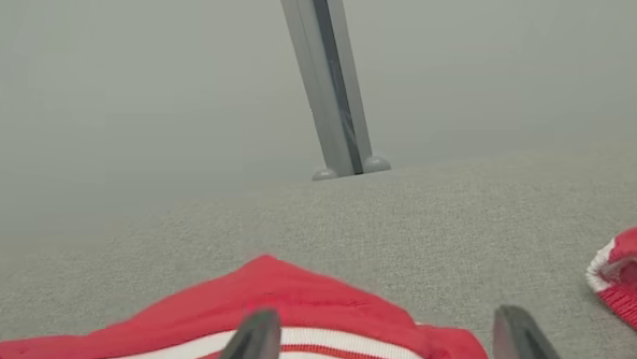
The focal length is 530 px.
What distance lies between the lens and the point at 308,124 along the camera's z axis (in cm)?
73.9

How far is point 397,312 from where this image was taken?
0.641ft

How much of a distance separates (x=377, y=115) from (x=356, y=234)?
40.9 cm

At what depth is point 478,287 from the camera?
26.5cm

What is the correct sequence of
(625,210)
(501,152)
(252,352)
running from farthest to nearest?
1. (501,152)
2. (625,210)
3. (252,352)

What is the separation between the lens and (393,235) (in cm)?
33.0

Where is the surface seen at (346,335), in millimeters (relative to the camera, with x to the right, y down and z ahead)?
(9, 54, 180)

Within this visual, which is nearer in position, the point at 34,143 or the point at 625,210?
the point at 625,210

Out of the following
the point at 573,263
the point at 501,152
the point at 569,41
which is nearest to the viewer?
the point at 573,263

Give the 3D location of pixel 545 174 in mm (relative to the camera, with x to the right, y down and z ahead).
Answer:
(161, -5, 368)

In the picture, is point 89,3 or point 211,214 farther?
point 89,3

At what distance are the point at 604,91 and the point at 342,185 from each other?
0.441 m

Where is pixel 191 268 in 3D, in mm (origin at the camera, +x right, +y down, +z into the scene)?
(-82, 58, 348)

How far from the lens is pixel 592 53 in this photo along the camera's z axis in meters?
0.656

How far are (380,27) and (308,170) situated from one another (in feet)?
0.692

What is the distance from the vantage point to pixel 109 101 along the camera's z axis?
2.463 ft

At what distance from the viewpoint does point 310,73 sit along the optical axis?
710 millimetres

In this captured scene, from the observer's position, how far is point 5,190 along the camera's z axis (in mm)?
830

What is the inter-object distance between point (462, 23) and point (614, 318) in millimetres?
506

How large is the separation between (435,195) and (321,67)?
1.213 feet

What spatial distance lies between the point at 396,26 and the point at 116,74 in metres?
0.358

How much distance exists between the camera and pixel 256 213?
410 millimetres

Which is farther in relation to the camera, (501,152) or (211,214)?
(501,152)
